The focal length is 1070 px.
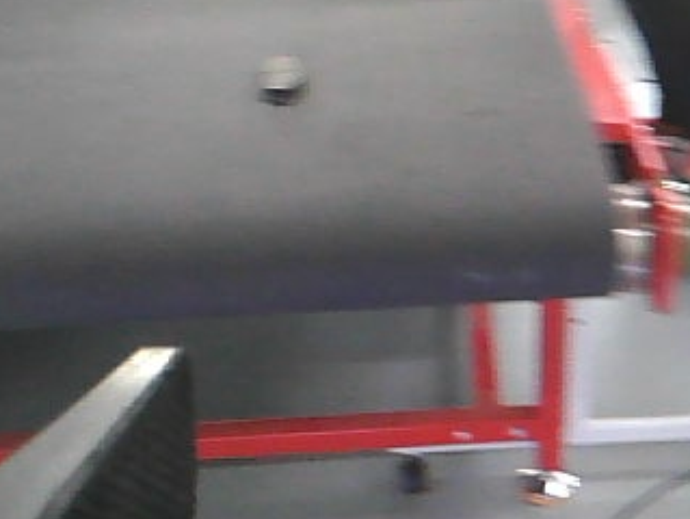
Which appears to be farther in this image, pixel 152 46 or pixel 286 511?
pixel 286 511

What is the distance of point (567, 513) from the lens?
1.608 meters

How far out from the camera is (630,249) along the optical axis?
80.8cm

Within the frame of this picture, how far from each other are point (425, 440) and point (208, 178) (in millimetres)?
841

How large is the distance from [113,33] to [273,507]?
78.4 centimetres

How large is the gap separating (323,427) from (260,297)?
86.4 centimetres

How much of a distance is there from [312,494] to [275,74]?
84.4cm

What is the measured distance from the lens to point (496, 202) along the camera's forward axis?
0.814 metres

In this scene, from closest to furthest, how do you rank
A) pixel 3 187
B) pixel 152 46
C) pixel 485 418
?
pixel 3 187 → pixel 152 46 → pixel 485 418

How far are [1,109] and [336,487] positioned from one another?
880mm

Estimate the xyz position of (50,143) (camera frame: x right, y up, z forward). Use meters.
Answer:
(-0.259, 0.104, 0.980)

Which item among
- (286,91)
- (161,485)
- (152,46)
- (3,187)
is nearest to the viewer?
(161,485)

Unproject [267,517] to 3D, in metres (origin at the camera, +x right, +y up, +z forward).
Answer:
(-0.113, -0.385, 1.677)

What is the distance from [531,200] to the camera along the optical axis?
81.2 cm

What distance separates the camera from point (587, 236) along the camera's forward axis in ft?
2.616

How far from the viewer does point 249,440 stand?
5.537 feet

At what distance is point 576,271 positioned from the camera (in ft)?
2.637

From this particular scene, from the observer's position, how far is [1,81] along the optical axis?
1142 millimetres

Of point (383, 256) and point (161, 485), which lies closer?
point (161, 485)

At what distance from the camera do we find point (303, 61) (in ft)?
3.711

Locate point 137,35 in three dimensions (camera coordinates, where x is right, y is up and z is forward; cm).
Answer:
(-24.1, 26.2, 126.3)

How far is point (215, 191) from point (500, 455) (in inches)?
39.72

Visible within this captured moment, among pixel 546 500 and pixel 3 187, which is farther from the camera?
pixel 546 500
